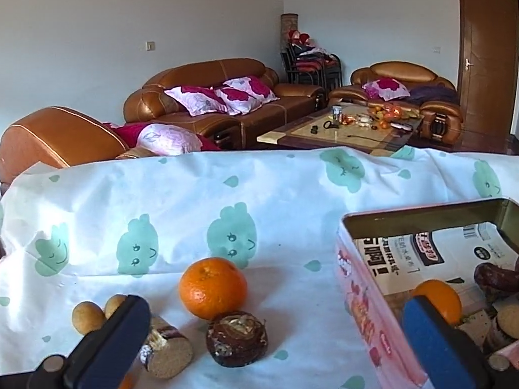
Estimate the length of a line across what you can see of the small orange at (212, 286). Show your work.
True span ≈ 4.6 cm
Endpoints: (181, 299), (243, 275)
Span in pixels = √((243 - 181)² + (299 - 275)²) = 66 px
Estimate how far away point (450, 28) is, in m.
3.074
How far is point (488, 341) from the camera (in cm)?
15.1
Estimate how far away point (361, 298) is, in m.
0.184
